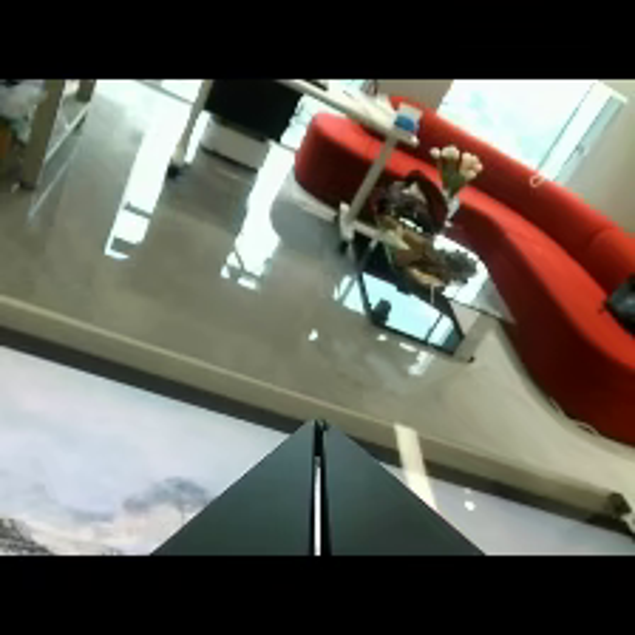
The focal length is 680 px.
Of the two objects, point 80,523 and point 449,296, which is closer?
point 80,523

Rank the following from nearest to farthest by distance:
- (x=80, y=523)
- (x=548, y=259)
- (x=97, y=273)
(x=80, y=523), (x=97, y=273), (x=548, y=259)

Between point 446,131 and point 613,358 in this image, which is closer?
point 613,358

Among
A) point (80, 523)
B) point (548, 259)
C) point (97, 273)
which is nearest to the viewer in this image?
point (80, 523)

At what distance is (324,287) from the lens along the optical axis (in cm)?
328.3

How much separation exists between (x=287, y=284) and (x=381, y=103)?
56.45 inches

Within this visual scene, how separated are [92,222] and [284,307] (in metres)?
0.888

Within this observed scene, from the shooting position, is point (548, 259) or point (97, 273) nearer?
point (97, 273)

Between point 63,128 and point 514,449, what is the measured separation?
2.609 metres

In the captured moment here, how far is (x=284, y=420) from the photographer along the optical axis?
3.794 ft

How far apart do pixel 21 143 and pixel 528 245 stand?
2855 mm

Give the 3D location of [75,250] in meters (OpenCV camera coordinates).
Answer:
(-0.853, -0.301, 2.616)

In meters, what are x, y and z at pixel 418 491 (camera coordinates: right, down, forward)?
(0.207, 0.279, 1.164)

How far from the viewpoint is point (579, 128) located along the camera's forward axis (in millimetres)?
4866

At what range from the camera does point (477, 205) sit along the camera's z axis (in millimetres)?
4401

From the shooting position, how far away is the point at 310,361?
2.662 meters

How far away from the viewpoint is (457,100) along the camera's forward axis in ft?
15.186

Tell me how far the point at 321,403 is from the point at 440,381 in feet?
6.093

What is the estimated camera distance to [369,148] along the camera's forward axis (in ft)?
14.117

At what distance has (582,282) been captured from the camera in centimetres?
394.3

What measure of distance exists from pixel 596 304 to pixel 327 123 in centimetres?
200.6

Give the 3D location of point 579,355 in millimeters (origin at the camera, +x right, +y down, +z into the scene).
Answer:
(1331, 126, 3202)

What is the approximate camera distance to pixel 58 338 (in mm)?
1078
